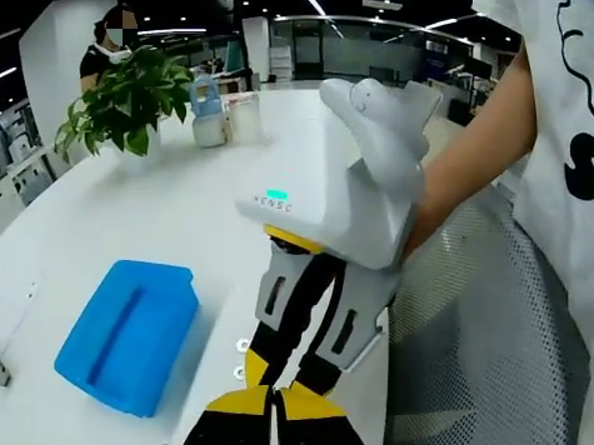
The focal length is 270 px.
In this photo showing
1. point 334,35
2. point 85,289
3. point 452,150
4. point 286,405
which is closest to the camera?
point 286,405

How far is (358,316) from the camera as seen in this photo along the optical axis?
134 millimetres

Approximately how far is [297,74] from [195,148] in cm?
584.0

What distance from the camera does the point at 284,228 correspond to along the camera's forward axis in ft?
0.32

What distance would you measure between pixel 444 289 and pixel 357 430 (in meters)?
0.18

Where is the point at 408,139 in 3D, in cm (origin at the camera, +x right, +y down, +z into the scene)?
(3.9, -3.0, 8.4)

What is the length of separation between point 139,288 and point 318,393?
28.1cm

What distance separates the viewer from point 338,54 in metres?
5.06

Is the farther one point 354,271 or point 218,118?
point 218,118

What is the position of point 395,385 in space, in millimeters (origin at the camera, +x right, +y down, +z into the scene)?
(108, 166, 224)

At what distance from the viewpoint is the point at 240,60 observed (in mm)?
1653

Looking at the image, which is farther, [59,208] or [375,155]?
[59,208]

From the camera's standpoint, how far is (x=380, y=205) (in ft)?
0.34

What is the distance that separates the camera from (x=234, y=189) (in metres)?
0.51

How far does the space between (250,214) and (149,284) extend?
269 mm

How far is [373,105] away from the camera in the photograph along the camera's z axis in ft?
0.27

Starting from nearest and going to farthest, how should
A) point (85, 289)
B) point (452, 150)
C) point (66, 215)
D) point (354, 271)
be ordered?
1. point (354, 271)
2. point (452, 150)
3. point (85, 289)
4. point (66, 215)

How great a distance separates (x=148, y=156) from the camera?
644mm

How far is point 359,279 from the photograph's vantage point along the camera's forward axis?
0.451ft

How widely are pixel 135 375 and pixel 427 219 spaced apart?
12.32 inches

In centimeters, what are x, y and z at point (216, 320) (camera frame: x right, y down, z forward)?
(-9.1, 11.1, 27.5)

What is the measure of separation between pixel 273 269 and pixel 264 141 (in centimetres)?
60.7

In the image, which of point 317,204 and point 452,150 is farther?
point 452,150
